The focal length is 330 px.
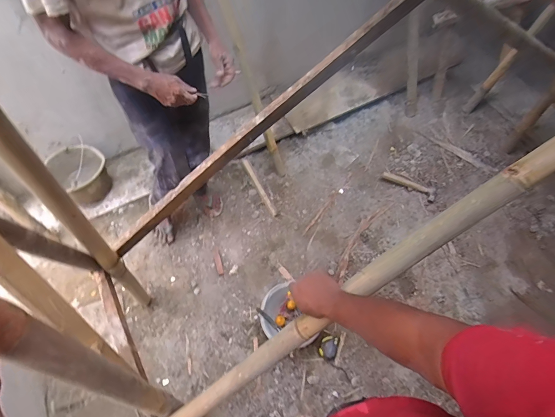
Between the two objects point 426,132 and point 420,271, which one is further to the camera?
point 426,132

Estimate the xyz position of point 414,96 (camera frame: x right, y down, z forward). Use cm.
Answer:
(80.8, -66.0, 196.4)

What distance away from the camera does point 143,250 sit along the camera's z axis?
1.641 metres

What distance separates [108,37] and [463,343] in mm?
1102

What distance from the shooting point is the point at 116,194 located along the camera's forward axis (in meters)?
1.771

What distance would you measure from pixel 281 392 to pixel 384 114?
5.229ft

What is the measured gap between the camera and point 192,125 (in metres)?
1.318

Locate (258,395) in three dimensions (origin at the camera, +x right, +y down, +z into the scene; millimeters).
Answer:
(-76, 757, 1344)

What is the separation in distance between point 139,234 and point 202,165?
337 millimetres

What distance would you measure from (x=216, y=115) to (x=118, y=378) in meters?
1.713

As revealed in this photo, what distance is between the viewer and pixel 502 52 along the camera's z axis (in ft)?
5.847

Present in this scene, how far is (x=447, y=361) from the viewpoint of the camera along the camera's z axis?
360mm

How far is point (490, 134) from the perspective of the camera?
196.3cm

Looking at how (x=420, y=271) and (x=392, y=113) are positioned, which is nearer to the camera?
(x=420, y=271)

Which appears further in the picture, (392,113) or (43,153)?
(392,113)

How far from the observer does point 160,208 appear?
42.81 inches

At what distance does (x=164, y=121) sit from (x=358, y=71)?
4.731ft

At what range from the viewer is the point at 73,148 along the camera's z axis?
1.653m

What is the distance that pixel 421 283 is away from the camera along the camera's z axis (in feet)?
4.925

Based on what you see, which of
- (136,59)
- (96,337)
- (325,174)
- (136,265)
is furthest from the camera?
(325,174)

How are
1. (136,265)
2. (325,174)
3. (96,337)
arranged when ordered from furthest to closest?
1. (325,174)
2. (136,265)
3. (96,337)

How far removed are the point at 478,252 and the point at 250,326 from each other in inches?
44.97

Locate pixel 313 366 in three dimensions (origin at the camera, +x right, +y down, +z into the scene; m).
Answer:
(0.150, 0.655, 1.376)
